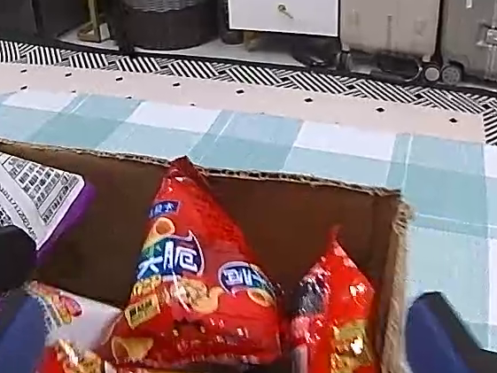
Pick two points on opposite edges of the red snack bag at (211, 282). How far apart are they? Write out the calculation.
Real size ≈ 4.4 cm
Edge pixels: (140, 257), (276, 305)
Size in pixels = √((276 - 140)² + (305 - 257)²) = 144 px
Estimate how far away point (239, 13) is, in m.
1.67
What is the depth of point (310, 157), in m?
0.39
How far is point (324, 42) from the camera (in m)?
1.65
